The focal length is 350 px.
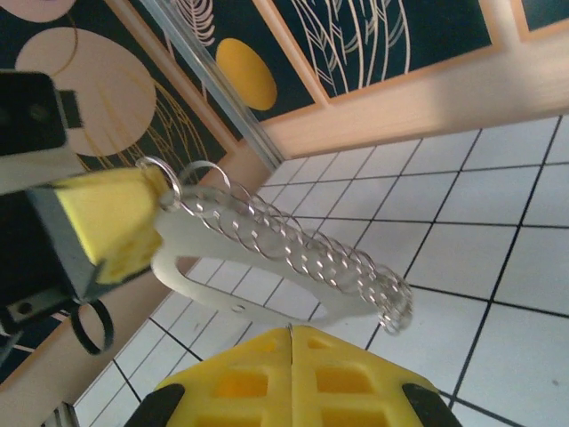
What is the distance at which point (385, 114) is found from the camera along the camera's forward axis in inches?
25.87

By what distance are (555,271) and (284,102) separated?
62.7 centimetres

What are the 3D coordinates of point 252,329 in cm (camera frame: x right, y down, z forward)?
(-4.7, 16.4, 51.4)

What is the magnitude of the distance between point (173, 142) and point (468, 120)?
0.610 metres

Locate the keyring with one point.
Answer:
[284,245]

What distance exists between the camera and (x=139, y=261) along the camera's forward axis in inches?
6.92

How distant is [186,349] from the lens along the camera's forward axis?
57.2 centimetres

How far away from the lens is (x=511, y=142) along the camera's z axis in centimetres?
47.8

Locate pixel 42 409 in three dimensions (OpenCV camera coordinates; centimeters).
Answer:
(-46.2, 36.7, 66.4)

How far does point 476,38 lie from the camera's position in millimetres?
476

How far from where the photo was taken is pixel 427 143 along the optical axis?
0.597m

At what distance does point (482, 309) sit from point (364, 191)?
302 millimetres

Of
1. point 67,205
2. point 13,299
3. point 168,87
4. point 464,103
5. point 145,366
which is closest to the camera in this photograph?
point 67,205

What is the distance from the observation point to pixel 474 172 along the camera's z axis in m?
0.480

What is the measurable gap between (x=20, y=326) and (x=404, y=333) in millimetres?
328

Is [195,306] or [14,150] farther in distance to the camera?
[195,306]

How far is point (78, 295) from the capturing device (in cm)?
16.9

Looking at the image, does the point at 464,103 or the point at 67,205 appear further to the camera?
the point at 464,103
